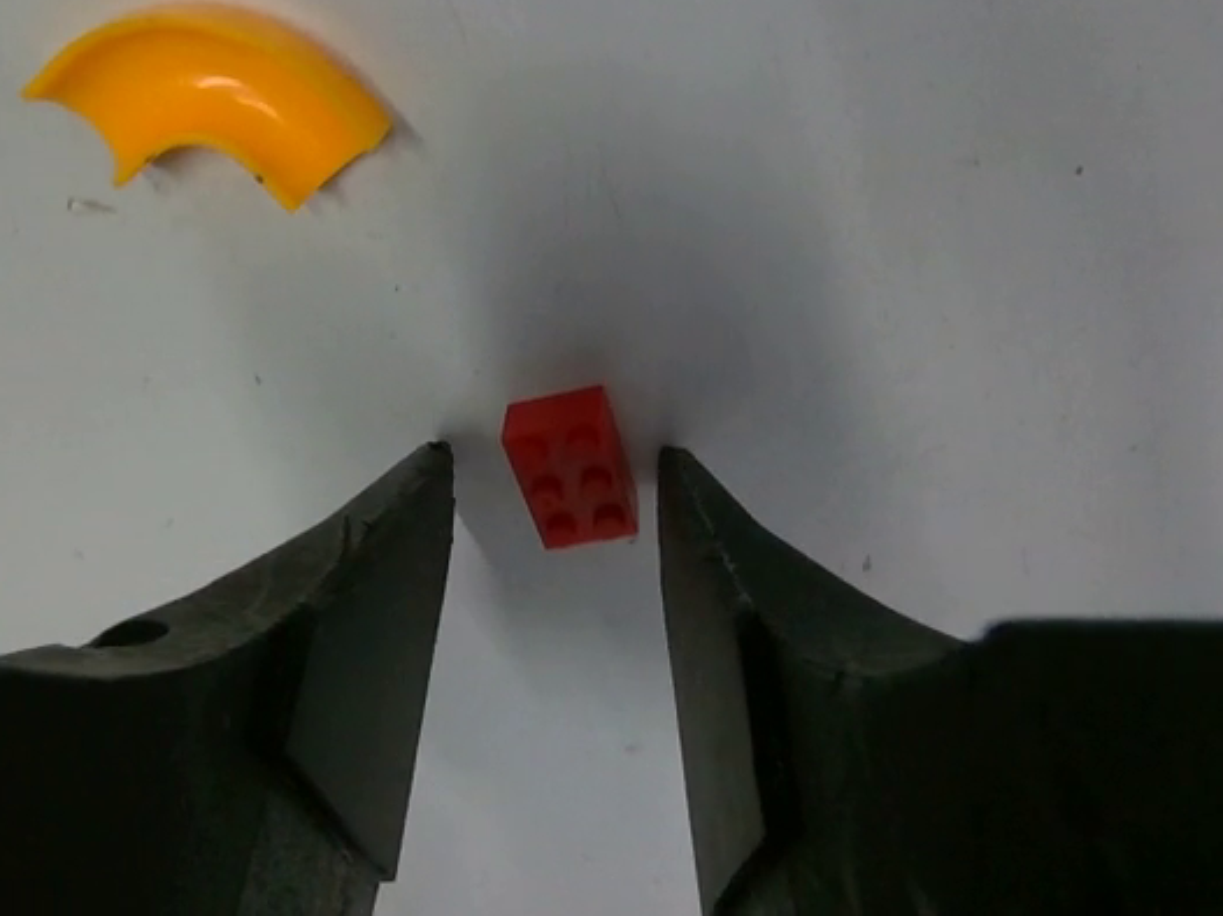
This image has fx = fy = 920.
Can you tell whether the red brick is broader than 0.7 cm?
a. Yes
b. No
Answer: a.
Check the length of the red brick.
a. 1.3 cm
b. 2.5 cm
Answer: b.
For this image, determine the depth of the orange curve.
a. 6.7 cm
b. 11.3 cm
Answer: b.
